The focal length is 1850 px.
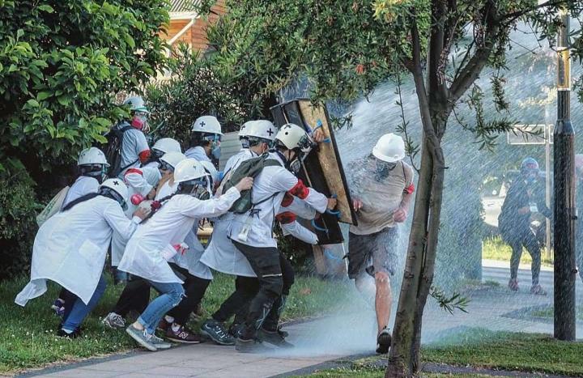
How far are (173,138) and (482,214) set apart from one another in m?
6.79

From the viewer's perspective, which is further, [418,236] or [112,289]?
[112,289]

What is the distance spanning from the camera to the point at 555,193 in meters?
17.8

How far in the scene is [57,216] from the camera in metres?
16.6

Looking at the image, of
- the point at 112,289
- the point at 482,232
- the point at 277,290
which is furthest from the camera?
the point at 482,232

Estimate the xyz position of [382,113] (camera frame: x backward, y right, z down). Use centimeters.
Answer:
(-2480, 122, -101)

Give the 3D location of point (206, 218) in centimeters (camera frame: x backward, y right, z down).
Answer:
(-1798, -82, 29)

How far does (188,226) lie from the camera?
54.4 ft

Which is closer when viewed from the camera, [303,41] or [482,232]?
[303,41]

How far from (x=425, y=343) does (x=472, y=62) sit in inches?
207

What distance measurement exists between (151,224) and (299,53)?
3.94 m

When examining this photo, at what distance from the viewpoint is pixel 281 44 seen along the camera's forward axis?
1347 centimetres

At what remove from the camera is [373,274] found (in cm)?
1712

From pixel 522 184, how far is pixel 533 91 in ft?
11.2

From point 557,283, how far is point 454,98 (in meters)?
5.33

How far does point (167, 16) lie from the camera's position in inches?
766

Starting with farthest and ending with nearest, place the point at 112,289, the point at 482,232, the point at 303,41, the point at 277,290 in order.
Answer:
the point at 482,232 > the point at 112,289 > the point at 277,290 > the point at 303,41

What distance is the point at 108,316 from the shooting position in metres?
17.8

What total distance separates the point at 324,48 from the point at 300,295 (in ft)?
36.6

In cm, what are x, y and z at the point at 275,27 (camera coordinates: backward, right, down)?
(-1319, -11, -116)

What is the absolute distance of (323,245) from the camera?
19482mm

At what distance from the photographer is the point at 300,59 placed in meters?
12.8

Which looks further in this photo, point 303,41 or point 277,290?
point 277,290
